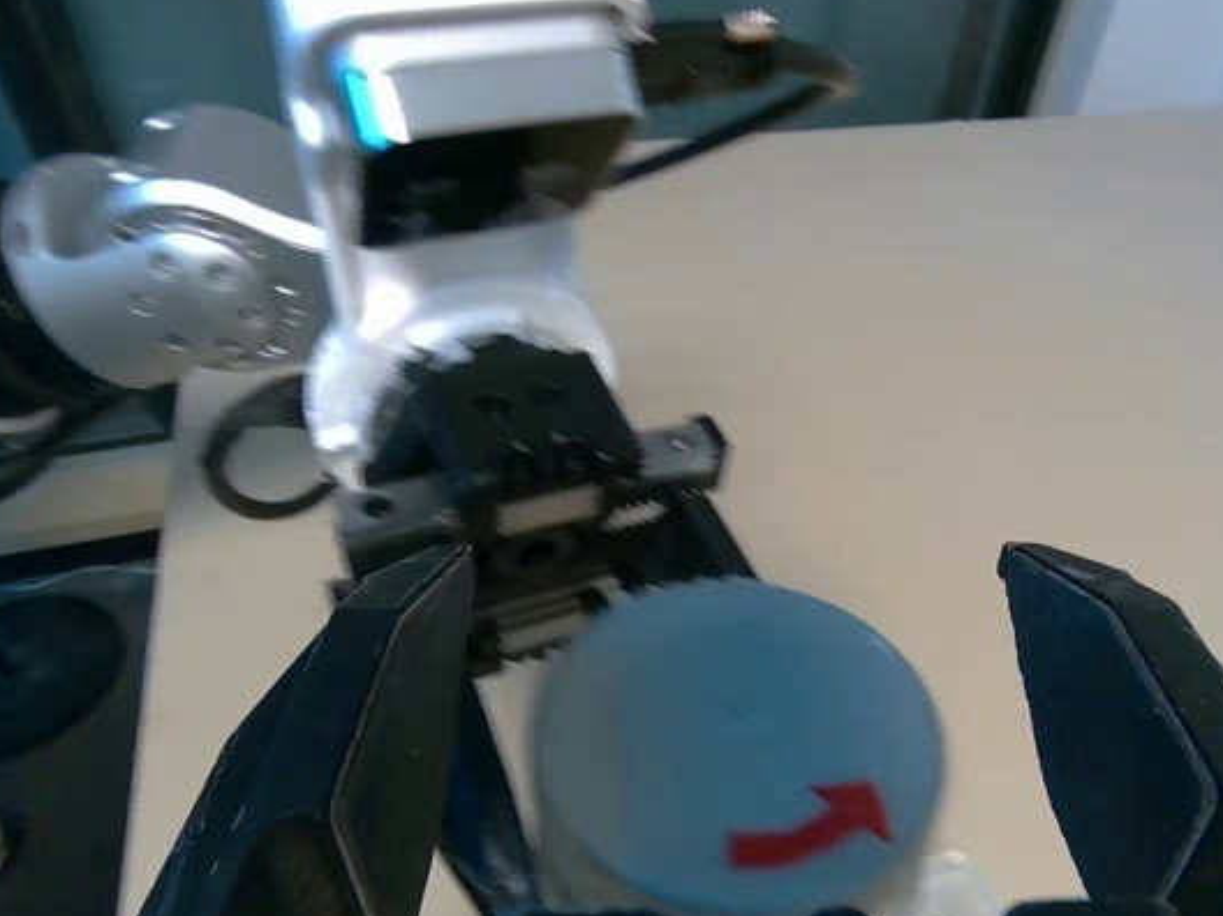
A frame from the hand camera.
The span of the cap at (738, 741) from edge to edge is 5cm.
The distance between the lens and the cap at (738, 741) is 11cm.
